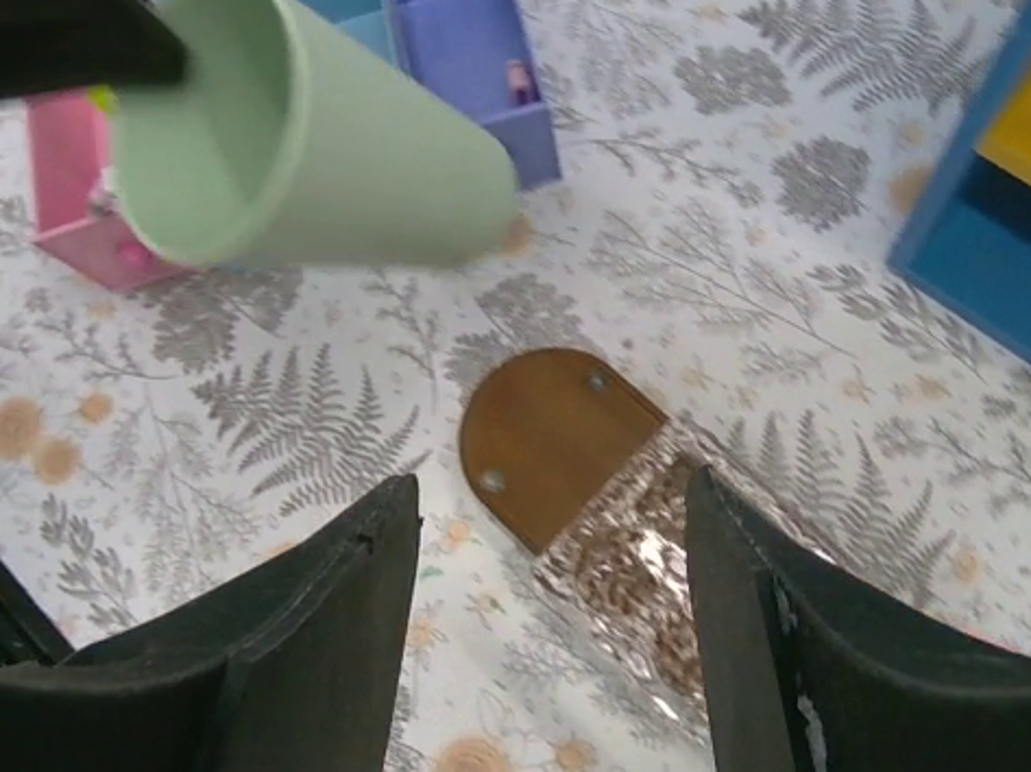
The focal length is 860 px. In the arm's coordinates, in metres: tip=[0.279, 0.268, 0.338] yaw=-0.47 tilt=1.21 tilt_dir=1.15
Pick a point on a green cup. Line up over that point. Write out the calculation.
Green cup: pixel (299, 153)
Where the gripper would land: (629, 601)
Error right in the image ≈ -0.076 m
Error up in the image ≈ 0.103 m
Image right, in the arm's axes = (cos(yaw), sin(yaw)) = (cos(-0.47), sin(-0.47)) = (0.892, -0.453)
Image up, in the arm's axes = (-sin(yaw), cos(yaw)) = (0.453, 0.892)
Move = error right * image right + error up * image up = -0.076 * (0.892, -0.453) + 0.103 * (0.453, 0.892) = (-0.021, 0.126) m
New position = tip + move = (0.279, 0.268) + (-0.021, 0.126) = (0.258, 0.394) m
Distance to move = sqrt((-0.021)^2 + 0.126^2) = 0.128 m
Lined up already (within 0.02 m)? 0.128 >= 0.02, so no
